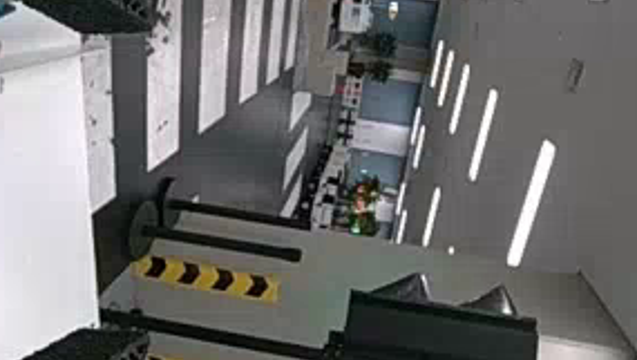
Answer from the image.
If I'm looking through this camera, how far away is the surface at <613, 175>, in centimeters? The depth is 297 cm.
Compute the depth of the surface at <211, 81> in camera coordinates. (in centimeters) Its depth is about 338 cm.
If I'm looking through this camera, how far away is the surface at <584, 269>, in centimeters? The surface at <584, 269> sits about 314 cm away.
Give me the depth of the surface at <635, 43>. (in centimeters) 299 cm.
